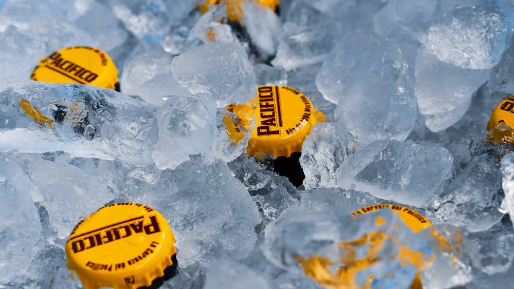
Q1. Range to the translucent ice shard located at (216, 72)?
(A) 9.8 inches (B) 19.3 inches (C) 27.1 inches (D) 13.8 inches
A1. A

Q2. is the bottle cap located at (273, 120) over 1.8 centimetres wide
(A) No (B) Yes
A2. B

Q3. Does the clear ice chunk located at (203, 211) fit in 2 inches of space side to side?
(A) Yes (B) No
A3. A

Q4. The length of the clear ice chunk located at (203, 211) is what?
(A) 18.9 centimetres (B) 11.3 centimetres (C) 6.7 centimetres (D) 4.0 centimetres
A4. D

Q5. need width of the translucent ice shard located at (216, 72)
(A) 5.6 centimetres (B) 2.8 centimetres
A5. B

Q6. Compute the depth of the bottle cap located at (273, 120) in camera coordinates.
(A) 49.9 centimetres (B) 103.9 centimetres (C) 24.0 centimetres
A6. C

